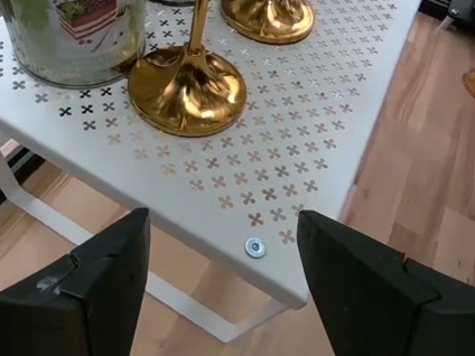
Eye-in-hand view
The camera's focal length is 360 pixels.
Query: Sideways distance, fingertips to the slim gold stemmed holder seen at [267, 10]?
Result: Right by 38 millimeters.
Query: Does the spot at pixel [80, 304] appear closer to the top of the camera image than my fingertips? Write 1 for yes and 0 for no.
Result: 0.
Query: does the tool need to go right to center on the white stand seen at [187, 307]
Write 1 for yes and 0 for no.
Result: 0
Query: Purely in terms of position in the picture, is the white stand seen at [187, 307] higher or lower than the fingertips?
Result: Lower.
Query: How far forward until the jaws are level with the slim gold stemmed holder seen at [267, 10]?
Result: About 166 millimeters.
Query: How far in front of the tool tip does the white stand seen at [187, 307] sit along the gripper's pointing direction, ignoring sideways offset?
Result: About 143 millimeters.
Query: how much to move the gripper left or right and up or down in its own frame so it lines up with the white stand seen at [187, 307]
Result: Left by 16 millimeters, down by 151 millimeters.
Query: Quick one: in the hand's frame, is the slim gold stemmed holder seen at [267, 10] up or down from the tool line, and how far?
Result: Up by 73 millimeters.
